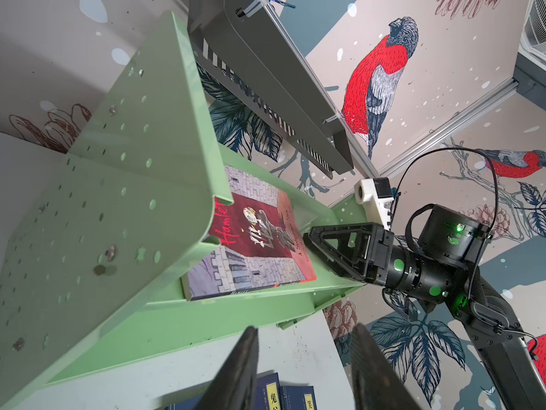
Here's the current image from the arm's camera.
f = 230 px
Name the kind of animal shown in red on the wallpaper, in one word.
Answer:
Bird
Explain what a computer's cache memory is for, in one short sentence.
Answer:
Cache memory keeps frequently used data close to the processor so it can be accessed quickly.
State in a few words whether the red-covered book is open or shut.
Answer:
It is shut.
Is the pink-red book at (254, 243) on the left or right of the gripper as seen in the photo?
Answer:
Pretty sure it's left.
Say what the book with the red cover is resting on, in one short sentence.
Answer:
The book is resting on a light green shelf.
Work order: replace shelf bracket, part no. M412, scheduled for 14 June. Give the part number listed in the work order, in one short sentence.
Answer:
The part number is M412.
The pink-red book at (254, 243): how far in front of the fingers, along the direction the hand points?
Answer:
I'd say 13.8 cm.
